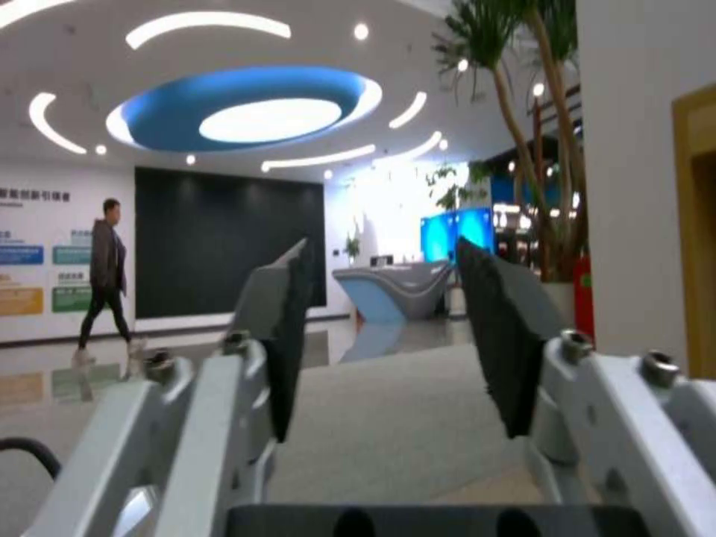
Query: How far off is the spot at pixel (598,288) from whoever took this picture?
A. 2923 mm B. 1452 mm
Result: B.
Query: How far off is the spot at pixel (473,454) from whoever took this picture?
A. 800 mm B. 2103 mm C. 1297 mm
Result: C.
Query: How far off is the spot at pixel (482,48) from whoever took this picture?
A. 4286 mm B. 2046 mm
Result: B.
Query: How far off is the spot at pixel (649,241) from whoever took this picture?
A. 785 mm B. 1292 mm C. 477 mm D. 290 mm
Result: B.
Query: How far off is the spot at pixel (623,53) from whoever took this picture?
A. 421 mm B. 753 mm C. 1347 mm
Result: C.
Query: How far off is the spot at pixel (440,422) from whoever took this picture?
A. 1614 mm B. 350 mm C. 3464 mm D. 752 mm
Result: A.
